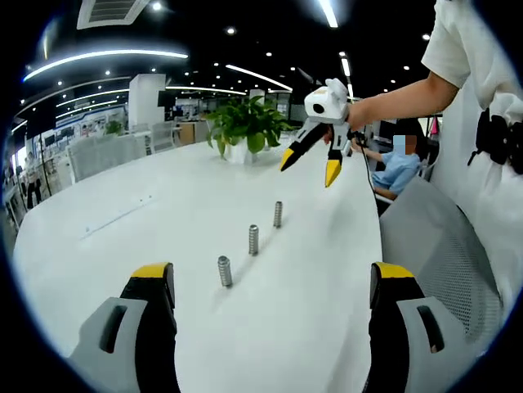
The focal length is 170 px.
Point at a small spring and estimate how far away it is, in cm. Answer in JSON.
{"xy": [279, 209], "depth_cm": 34.5}
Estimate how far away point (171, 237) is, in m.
0.299
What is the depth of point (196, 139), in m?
4.206
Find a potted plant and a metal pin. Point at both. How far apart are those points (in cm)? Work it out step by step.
Potted plant: at (243, 124), depth: about 65.4 cm
Metal pin: at (224, 264), depth: about 20.0 cm
Difference across the image: about 36.0 cm
Depth difference = 65.4 - 20.0 = 45.4 cm
Straight-line distance = sqrt(difference across the image^2 + depth difference^2) = sqrt(36.0^2 + 45.4^2) = 57.9 cm
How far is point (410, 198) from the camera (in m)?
0.311
